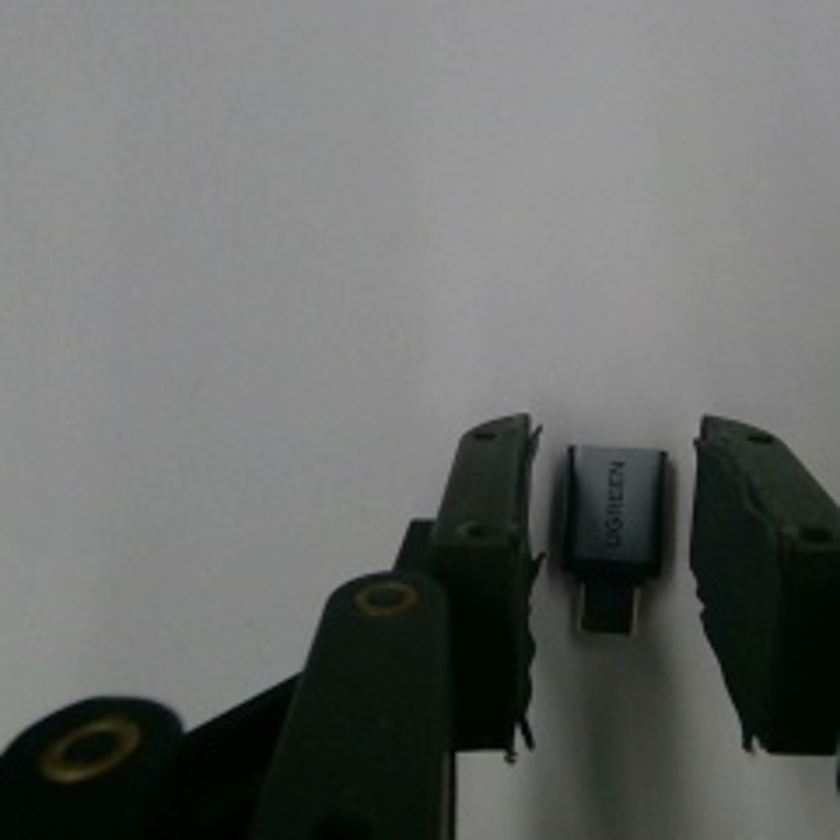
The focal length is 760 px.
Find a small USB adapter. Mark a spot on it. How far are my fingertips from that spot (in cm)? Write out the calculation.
Where the fingertips would meet: at (597, 464), depth: about 11.2 cm
Small USB adapter: at (614, 477), depth: about 10.9 cm
Forward = object depth - fingertip depth = 10.9 - 11.2 = -0.3 cm
Right of the fingertips: about 0.2 cm
Down from the fingertips: about 0.2 cm
Total distance = sqrt(forward^2 + right^2 + down^2) = sqrt((-0.3)^2 + 0.2^2 + 0.2^2) = 0.4 cm
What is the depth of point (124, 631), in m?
0.117
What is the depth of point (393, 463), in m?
0.118
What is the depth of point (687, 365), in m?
0.118
